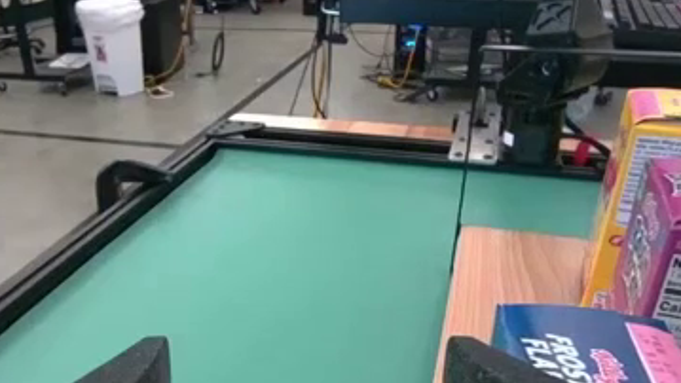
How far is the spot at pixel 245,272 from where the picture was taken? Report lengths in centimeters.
49.9cm
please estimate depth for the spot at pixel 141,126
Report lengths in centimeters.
284.9cm
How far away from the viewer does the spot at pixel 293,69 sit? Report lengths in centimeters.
359.5cm
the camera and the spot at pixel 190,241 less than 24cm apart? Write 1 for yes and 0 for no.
0
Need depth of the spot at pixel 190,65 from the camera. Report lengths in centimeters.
378.1cm
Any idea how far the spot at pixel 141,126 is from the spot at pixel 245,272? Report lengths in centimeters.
253.2cm
